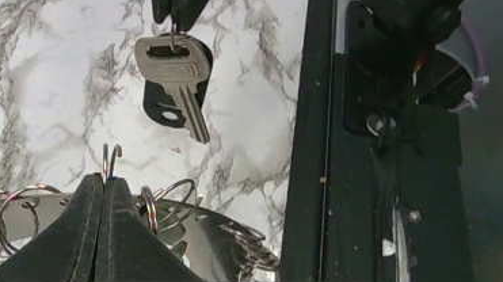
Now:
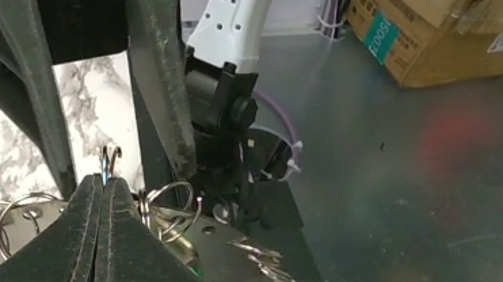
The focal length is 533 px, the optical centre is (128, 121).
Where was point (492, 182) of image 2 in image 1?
out of view
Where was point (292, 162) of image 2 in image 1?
[470, 95]
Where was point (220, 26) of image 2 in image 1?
out of view
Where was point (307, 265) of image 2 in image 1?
[453, 203]
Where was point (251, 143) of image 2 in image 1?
[428, 63]
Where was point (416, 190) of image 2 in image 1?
out of view
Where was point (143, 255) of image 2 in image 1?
on the gripper
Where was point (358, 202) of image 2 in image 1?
out of view
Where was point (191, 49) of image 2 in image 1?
out of view
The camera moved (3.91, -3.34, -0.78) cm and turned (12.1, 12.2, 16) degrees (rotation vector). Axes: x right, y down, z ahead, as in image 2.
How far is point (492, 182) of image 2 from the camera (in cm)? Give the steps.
Same point in image 1: out of view, so can't triangulate
Depth: about 61.2 cm
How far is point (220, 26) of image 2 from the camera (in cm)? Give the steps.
Same point in image 1: out of view, so can't triangulate
Depth: about 52.5 cm
